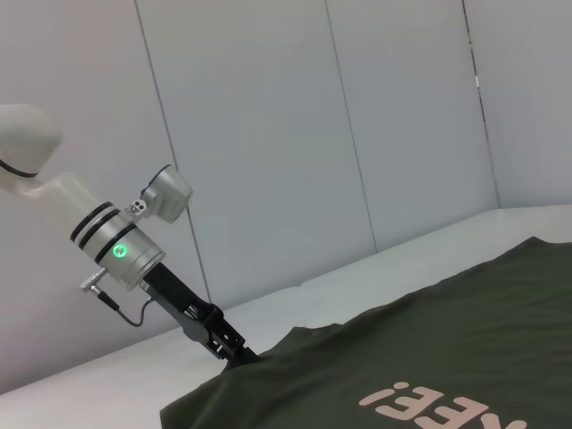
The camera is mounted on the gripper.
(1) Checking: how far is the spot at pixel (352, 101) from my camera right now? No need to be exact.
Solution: It's about 1115 millimetres away.
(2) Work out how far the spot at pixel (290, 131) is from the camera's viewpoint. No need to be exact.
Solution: Somewhere near 1038 millimetres.
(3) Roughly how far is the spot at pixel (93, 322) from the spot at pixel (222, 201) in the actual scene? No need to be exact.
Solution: I get 289 millimetres.
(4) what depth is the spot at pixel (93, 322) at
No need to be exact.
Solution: The camera is 839 millimetres from the spot at pixel (93, 322).
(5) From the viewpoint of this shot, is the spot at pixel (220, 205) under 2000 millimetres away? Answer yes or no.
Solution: yes
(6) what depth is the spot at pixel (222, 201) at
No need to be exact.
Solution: I'd say 958 millimetres.
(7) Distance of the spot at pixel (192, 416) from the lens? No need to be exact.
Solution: Around 494 millimetres.
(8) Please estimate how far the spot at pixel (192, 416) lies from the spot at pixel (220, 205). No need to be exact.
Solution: roughly 505 millimetres
